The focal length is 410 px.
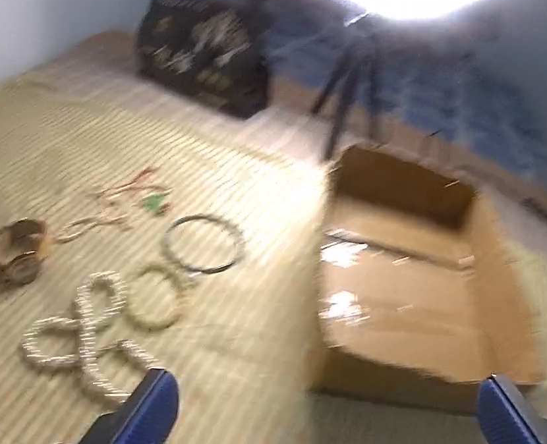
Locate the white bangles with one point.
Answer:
(91, 329)

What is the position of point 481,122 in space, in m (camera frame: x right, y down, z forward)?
(0.497, -0.255, 0.877)

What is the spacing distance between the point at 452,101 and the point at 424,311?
77.7 centimetres

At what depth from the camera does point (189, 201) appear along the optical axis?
405 millimetres

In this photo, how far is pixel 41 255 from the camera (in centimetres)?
31.3

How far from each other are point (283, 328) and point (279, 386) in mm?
51

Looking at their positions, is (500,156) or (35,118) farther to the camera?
(500,156)

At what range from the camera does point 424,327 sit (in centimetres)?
32.2

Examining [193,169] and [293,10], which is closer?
[193,169]

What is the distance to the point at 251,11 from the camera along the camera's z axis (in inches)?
19.87

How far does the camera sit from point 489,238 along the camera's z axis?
1.220ft

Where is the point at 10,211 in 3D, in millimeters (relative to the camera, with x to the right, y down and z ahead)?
(-268, -17, 349)

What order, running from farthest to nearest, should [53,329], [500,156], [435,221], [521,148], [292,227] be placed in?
[521,148] → [500,156] → [435,221] → [292,227] → [53,329]

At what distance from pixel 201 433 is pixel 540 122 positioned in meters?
1.863

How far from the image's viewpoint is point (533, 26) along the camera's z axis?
4.233 ft

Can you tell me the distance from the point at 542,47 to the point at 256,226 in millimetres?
1641

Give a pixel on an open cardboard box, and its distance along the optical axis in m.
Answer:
[408,276], 0.370 m

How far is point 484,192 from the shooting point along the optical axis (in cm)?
55.3

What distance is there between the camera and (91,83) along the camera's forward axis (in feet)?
1.893
